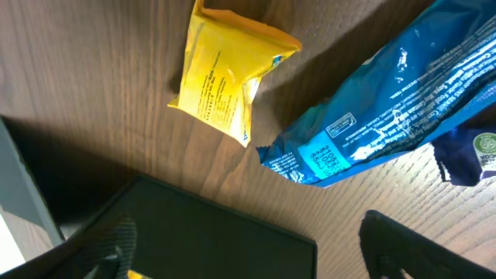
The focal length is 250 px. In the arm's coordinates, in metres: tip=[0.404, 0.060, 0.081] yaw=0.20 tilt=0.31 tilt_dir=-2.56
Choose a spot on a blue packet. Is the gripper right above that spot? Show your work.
Blue packet: pixel (421, 87)
Spot straight below the gripper: (272, 156)
Gap right in the image ≈ 0.060 m
Gap up in the image ≈ 0.043 m
Image right, in the arm's axes = (cos(yaw), sin(yaw)) = (cos(0.20), sin(0.20)) = (0.980, 0.199)
Image up, in the arm's axes = (-sin(yaw), cos(yaw)) = (-0.199, 0.980)
Move = gap right * image right + gap up * image up = 0.060 * (0.980, 0.199) + 0.043 * (-0.199, 0.980) = (0.050, 0.054) m
New position = tip + move = (0.404, 0.060) + (0.050, 0.054) = (0.454, 0.114) m
Length of the move = sqrt(0.050^2 + 0.054^2) = 0.074 m
Lined up (within 0.02 m)? 0.074 >= 0.02, so no
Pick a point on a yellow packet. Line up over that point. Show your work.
Yellow packet: pixel (238, 47)
Spot straight below the gripper: (272, 156)
Gap right in the image ≈ -0.023 m
Gap up in the image ≈ 0.053 m
Image right, in the arm's axes = (cos(yaw), sin(yaw)) = (cos(0.20), sin(0.20)) = (0.980, 0.199)
Image up, in the arm's axes = (-sin(yaw), cos(yaw)) = (-0.199, 0.980)
Move = gap right * image right + gap up * image up = -0.023 * (0.980, 0.199) + 0.053 * (-0.199, 0.980) = (-0.033, 0.047) m
New position = tip + move = (0.404, 0.060) + (-0.033, 0.047) = (0.371, 0.107) m
Length of the move = sqrt((-0.033)^2 + 0.047^2) = 0.057 m
Already lined up (within 0.02 m)? 0.057 >= 0.02, so no
